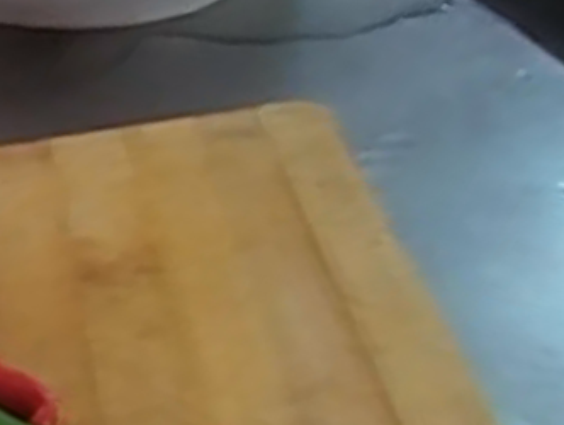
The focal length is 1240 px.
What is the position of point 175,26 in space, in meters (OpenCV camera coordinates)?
(-0.037, -0.065, 0.431)

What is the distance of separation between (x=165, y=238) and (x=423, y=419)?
7.9 centimetres

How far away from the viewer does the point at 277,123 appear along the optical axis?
0.330 meters

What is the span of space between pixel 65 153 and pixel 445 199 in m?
0.106

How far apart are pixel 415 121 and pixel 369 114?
1.4cm

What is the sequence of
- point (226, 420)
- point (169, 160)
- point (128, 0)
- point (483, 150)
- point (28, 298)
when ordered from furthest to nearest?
point (128, 0)
point (483, 150)
point (169, 160)
point (28, 298)
point (226, 420)

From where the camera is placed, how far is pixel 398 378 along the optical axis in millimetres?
256

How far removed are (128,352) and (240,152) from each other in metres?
0.077

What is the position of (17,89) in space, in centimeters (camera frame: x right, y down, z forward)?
(-8.8, -4.1, 41.0)

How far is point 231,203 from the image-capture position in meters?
0.304

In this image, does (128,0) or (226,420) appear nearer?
(226,420)

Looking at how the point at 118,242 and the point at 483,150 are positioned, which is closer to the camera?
the point at 118,242

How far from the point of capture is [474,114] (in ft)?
1.266

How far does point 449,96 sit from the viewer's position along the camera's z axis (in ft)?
1.304

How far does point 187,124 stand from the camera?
32.9 cm

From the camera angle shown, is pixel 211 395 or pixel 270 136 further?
pixel 270 136

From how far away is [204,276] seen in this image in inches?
11.07

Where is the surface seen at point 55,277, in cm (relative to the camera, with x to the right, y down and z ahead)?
(-5.1, 1.5, 28.2)

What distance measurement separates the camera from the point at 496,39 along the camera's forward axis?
428mm

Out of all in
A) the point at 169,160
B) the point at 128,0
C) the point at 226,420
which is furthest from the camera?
the point at 128,0

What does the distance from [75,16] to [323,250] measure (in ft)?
0.557

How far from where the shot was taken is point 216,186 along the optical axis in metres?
0.310
